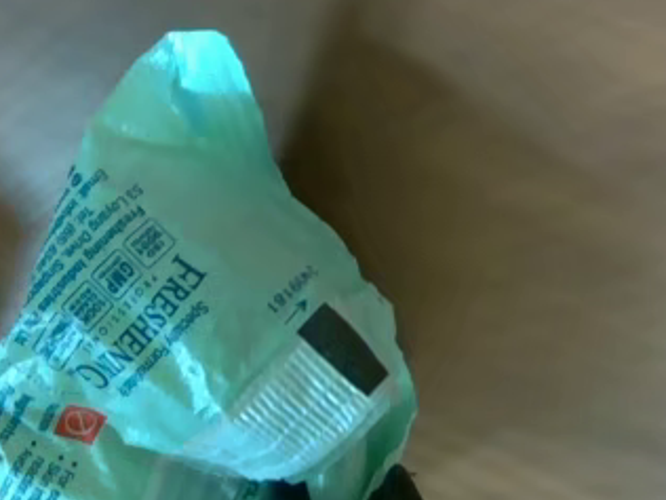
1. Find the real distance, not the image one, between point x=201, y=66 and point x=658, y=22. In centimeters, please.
~5.8 cm
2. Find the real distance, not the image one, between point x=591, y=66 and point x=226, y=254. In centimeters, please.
~5.3 cm
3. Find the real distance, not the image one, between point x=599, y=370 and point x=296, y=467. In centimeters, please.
~4.9 cm
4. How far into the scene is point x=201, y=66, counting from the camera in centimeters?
It's about 8.6 cm away.
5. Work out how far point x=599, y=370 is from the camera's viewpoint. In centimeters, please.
I'd estimate 10.1 cm.
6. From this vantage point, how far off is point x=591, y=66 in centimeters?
I'd say 8.8 cm.
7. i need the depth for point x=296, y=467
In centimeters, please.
Looks like 8.0 cm.
